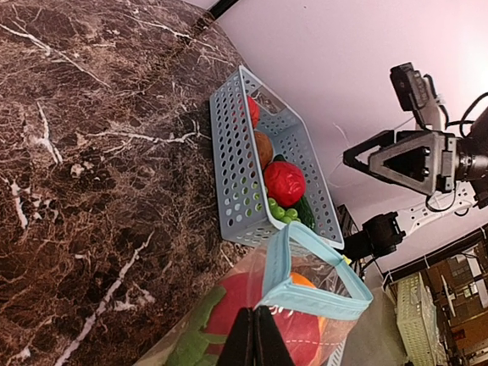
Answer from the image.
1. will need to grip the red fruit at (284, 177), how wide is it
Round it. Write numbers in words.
Seven centimetres.
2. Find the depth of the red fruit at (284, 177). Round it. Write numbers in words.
Forty-four centimetres.
